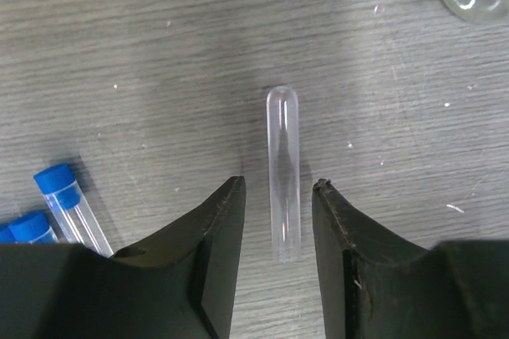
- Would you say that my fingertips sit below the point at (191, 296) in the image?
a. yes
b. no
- b. no
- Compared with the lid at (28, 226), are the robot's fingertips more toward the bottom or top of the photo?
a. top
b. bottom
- a. top
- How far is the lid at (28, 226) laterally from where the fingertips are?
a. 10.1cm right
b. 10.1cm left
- b. 10.1cm left
